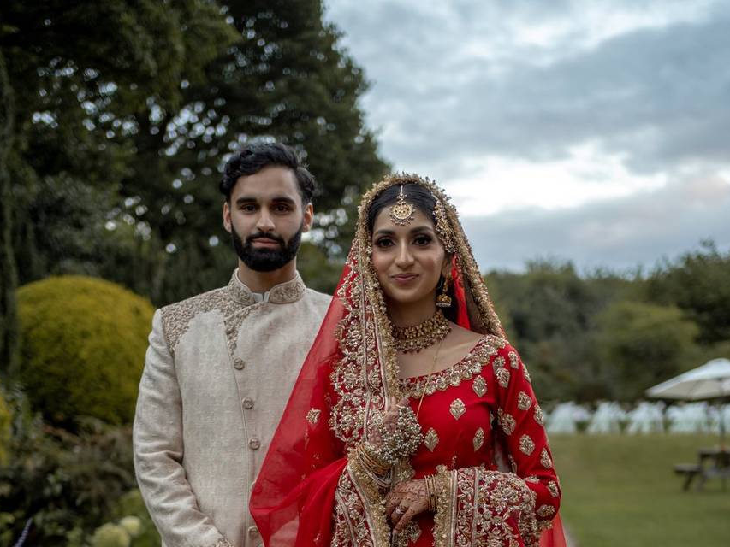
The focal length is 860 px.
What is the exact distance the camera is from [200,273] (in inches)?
630

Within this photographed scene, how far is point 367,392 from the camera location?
2.64 metres

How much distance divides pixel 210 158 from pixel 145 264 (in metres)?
6.89

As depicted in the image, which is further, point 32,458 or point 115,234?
point 115,234

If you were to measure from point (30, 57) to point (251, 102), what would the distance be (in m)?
8.83

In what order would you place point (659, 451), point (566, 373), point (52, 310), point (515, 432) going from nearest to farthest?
point (515, 432) → point (52, 310) → point (659, 451) → point (566, 373)

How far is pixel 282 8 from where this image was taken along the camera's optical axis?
70.5 ft

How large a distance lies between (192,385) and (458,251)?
1041 millimetres

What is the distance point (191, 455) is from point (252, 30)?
19.8m

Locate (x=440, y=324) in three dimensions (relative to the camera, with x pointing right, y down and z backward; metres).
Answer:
(0.24, 0.16, -2.74)

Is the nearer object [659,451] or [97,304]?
[97,304]

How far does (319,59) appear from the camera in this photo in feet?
72.3

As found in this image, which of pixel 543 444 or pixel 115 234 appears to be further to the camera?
pixel 115 234

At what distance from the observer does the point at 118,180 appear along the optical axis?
57.8 ft

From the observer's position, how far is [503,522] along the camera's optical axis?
97.6 inches

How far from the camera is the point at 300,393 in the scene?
8.87ft

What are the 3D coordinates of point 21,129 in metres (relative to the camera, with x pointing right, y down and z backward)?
(-5.52, -2.32, -13.88)

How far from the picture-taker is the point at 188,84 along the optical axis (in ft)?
61.6

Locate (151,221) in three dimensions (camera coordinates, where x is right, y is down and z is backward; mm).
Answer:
(-5262, -1279, -21326)

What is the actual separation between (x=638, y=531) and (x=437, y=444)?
33.9ft

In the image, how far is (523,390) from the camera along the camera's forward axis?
2600 millimetres

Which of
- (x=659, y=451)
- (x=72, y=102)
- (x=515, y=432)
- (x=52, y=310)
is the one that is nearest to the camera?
(x=515, y=432)

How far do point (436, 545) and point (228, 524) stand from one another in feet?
2.43
